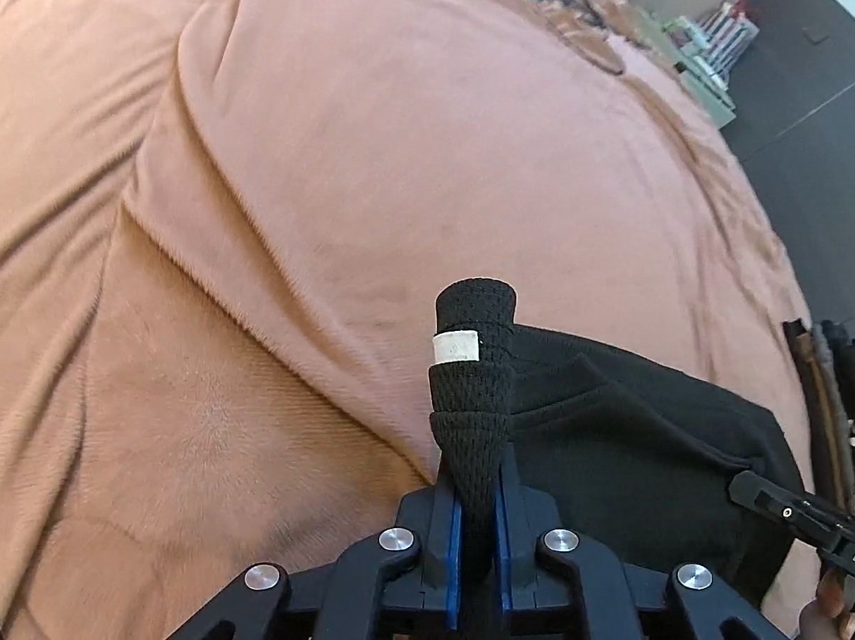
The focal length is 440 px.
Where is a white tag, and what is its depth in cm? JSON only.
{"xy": [457, 347], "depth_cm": 11.0}
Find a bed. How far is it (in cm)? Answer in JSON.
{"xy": [344, 150], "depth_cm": 19.0}
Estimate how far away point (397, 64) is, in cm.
24.0
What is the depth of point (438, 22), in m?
0.294
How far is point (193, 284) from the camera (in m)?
0.133
